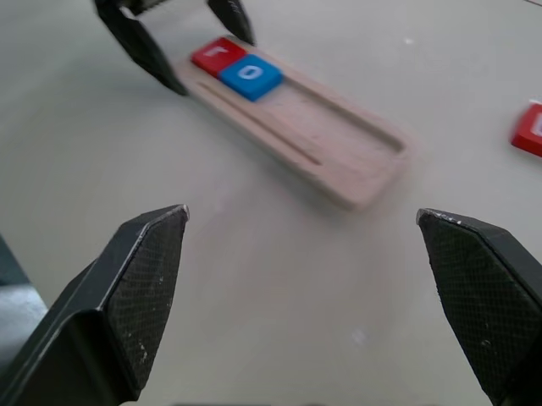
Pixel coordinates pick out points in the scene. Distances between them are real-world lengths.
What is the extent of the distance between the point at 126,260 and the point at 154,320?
0.02 meters

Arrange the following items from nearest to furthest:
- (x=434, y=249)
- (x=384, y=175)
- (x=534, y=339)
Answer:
(x=534, y=339), (x=434, y=249), (x=384, y=175)

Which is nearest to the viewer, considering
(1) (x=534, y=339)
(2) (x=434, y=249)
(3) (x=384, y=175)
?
(1) (x=534, y=339)

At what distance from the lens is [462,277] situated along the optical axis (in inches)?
3.07

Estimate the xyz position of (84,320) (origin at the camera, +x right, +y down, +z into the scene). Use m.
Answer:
(-0.031, 0.020, 0.056)

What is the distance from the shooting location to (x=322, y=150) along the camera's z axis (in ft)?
0.67

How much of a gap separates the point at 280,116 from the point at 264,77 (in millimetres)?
33

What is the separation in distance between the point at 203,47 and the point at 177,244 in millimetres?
206

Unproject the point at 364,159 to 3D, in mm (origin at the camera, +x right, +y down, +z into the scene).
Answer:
(58, -26, 197)

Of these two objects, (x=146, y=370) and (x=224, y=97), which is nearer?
(x=146, y=370)

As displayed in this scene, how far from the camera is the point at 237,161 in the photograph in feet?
0.66

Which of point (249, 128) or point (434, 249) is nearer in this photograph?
point (434, 249)

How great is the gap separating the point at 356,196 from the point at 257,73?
114 mm

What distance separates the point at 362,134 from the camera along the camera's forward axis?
0.677ft

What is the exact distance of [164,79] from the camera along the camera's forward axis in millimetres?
222

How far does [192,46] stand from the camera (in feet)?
0.86

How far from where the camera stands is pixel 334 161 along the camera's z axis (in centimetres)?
19.9

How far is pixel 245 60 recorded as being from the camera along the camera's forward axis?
240 millimetres

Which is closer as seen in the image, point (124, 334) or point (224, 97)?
point (124, 334)

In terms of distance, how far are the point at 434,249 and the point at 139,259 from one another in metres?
0.08

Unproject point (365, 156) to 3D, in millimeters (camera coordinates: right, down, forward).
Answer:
(59, -28, 198)

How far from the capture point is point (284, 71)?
0.24m

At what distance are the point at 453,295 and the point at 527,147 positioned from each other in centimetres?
16.1
